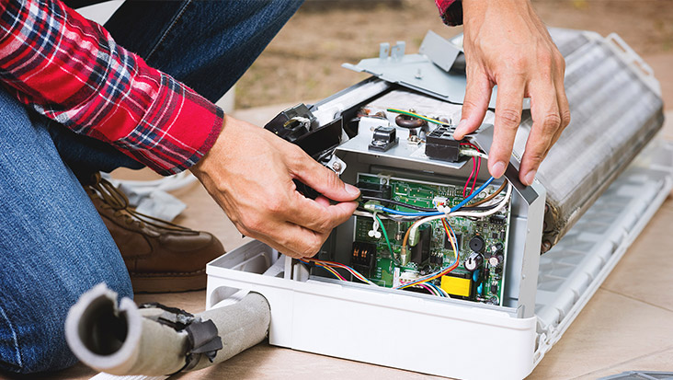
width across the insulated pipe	5.1 cm
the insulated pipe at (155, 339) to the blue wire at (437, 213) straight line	29.6 cm
